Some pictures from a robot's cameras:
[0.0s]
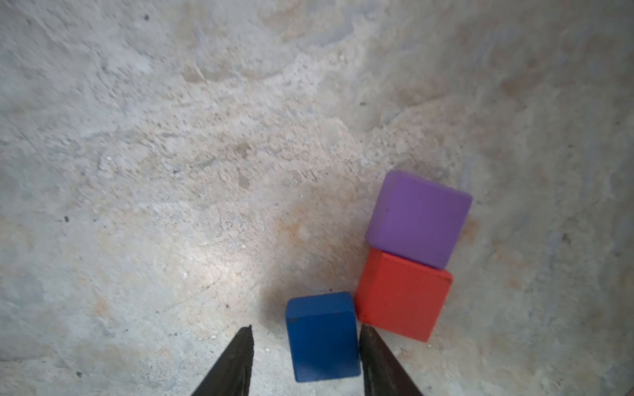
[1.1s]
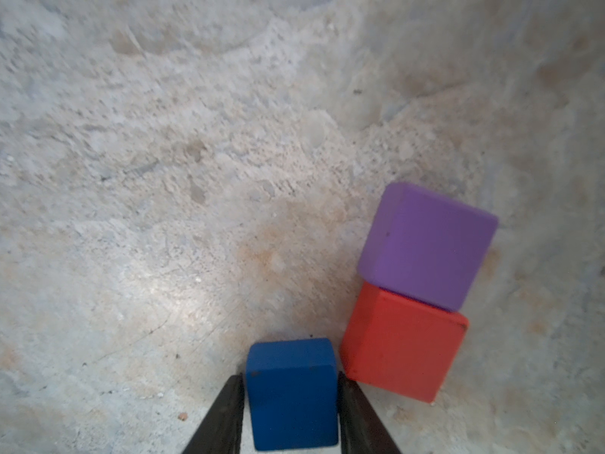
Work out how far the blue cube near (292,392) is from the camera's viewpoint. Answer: ~8.1 centimeters
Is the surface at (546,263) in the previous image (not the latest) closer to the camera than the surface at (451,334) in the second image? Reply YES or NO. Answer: NO
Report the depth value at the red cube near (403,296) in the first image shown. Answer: ~9.0 centimeters
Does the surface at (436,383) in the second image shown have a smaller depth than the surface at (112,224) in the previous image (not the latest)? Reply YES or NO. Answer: YES
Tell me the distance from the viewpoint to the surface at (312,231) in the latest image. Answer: ~8.9 centimeters
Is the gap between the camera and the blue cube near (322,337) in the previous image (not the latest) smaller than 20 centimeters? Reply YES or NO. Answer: YES
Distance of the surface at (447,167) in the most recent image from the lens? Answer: ~8.9 centimeters
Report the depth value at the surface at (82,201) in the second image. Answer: ~8.3 centimeters
